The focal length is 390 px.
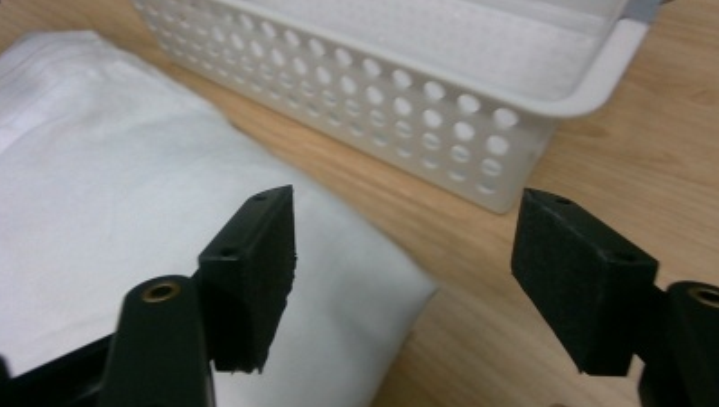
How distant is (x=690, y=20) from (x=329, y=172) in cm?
27.9

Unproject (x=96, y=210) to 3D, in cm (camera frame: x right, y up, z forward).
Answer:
(-13.9, -0.4, 20.9)

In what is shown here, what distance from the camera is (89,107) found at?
25.3 cm

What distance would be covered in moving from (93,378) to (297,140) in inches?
7.47

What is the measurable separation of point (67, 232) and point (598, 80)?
0.252m

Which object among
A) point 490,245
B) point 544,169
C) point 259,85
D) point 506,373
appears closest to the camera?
point 506,373

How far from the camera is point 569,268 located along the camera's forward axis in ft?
0.250

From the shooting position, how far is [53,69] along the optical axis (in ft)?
0.887

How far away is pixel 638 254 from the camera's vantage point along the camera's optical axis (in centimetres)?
6.7

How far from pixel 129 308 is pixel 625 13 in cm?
19.1

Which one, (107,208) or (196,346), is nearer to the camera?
(196,346)

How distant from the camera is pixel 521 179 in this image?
0.172 m

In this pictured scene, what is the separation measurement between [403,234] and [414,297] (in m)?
0.036

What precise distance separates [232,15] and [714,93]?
0.282m

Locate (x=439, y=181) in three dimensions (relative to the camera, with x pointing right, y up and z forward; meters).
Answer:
(0.042, 0.011, 0.206)

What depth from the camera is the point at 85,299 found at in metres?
0.184

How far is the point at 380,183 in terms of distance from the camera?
0.217 m

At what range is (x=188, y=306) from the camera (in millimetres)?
63

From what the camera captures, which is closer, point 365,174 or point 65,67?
point 365,174

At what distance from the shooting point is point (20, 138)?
245 millimetres

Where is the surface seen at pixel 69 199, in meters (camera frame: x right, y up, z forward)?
(-0.157, 0.002, 0.214)

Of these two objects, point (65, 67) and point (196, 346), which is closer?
point (196, 346)

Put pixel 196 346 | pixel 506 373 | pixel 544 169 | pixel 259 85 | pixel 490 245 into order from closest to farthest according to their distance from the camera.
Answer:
pixel 196 346 → pixel 506 373 → pixel 490 245 → pixel 544 169 → pixel 259 85
